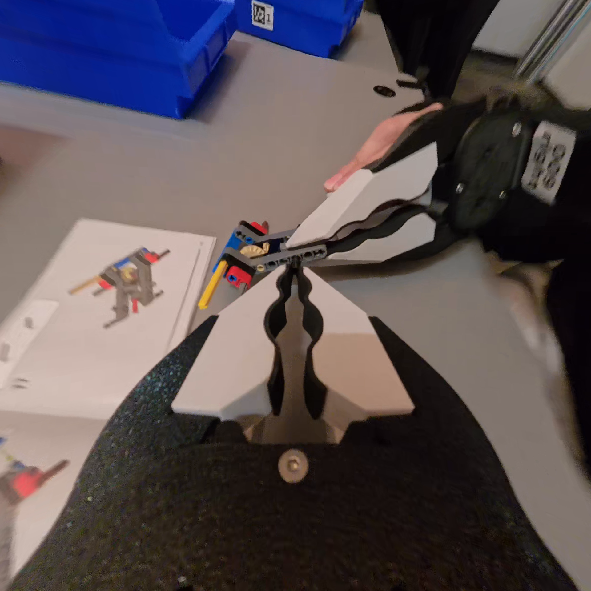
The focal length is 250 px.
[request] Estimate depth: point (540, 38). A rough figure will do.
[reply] 243 cm.
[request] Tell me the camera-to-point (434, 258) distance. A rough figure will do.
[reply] 22 cm.
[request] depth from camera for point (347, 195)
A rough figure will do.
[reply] 14 cm.
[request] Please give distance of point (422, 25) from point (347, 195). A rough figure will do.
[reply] 89 cm.
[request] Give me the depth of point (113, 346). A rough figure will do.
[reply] 15 cm.
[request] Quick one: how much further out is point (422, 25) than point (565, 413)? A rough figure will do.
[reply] 49 cm.
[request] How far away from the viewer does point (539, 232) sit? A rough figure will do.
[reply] 21 cm.
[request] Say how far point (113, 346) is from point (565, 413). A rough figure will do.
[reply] 30 cm.
